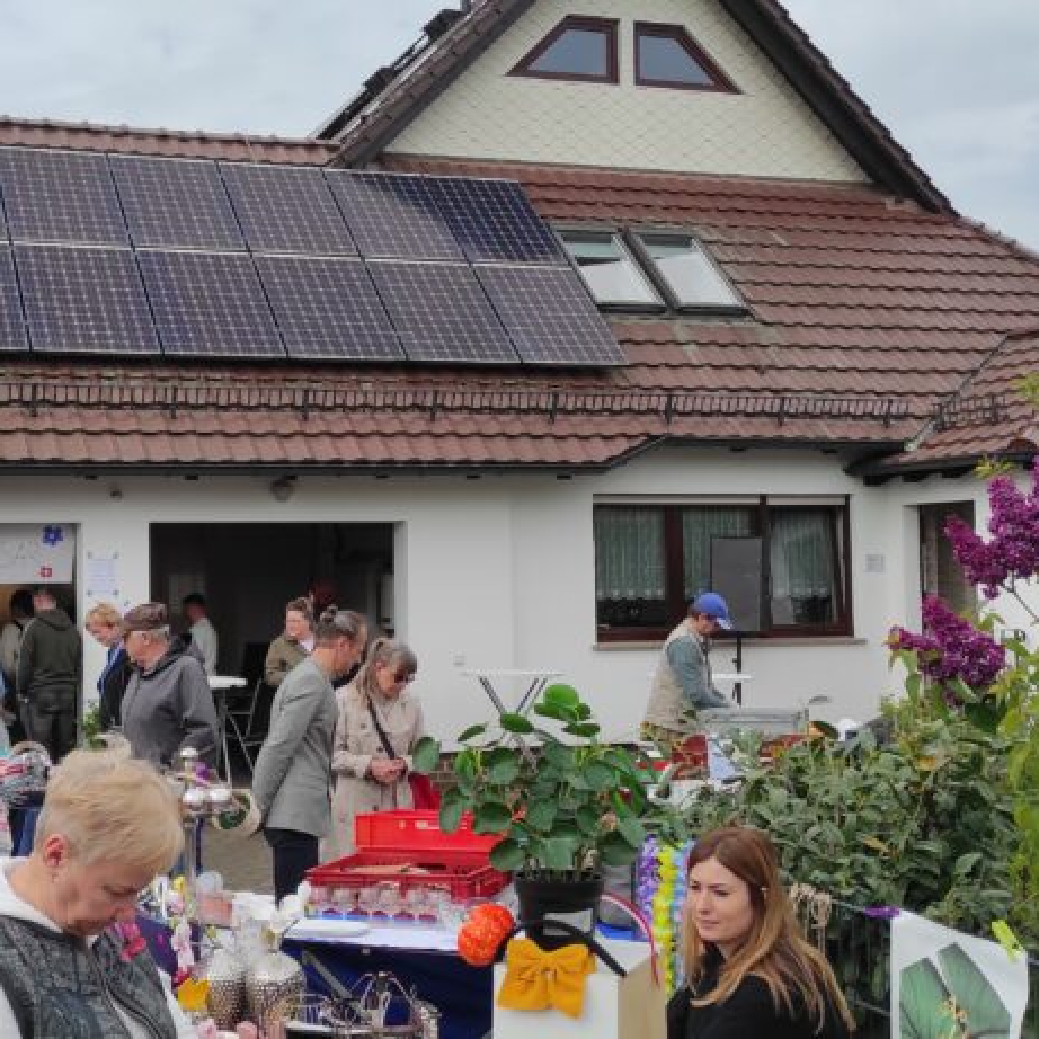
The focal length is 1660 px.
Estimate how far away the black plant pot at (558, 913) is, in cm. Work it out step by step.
Endpoints: (513, 887), (603, 887)
True span: about 26.4 cm
Span in the image = 603 - 513 = 90 px
Distance = focal length * true span / span in the image = 1660 * 26.4 / 90 = 486.9 cm
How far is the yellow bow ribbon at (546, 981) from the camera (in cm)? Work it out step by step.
Endpoints: (503, 960), (594, 971)
True span: about 24.6 cm
Span in the image = sqrt((594 - 503)^2 + (971 - 960)^2) = 92 px
Distance = focal length * true span / span in the image = 1660 * 24.6 / 92 = 443.9 cm
